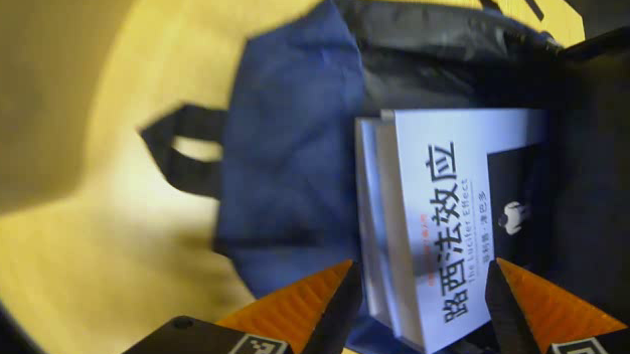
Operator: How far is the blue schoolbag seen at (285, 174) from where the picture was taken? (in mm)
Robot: 207 mm
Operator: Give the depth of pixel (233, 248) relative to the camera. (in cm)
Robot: 20.5 cm
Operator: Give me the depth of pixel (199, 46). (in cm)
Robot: 20.5 cm
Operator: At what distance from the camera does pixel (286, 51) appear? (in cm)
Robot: 19.4 cm
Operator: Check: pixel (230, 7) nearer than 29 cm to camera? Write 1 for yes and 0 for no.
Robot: 1
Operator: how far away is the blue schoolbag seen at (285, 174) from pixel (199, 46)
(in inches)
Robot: 4.7 in
